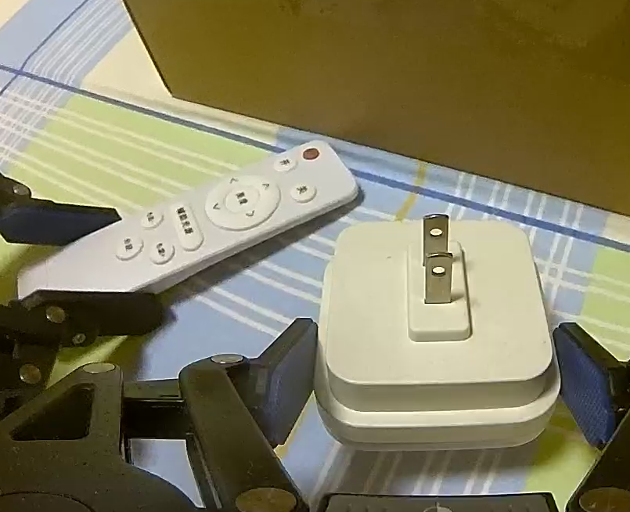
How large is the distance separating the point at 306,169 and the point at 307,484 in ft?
0.406

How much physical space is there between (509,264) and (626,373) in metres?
0.049

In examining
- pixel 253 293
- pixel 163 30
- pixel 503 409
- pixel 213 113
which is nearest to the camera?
pixel 503 409

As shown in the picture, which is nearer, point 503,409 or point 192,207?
point 503,409

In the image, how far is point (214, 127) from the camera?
10.85 inches

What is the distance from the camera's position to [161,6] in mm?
230

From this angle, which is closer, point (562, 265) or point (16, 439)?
point (16, 439)

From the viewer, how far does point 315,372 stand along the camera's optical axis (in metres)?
0.128

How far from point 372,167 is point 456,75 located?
2.62 inches

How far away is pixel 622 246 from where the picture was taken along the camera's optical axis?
19.5 cm

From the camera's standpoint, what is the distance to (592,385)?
0.320ft

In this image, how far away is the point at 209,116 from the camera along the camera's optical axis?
0.921ft

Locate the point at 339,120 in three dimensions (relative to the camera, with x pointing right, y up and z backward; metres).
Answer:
(0.009, 0.056, -0.238)

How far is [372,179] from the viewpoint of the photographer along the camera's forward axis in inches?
9.33

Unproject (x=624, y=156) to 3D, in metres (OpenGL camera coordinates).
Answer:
(0.102, 0.032, -0.173)

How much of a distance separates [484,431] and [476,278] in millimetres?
36

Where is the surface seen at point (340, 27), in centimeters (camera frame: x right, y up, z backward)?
(0.7, 7.7, -18.8)

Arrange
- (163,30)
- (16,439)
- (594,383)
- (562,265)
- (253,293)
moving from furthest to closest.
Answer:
(163,30) → (253,293) → (562,265) → (594,383) → (16,439)

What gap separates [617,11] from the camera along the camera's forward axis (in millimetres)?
128

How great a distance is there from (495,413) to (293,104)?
167mm

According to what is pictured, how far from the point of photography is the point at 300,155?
0.245 m

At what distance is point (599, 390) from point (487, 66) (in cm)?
11.4
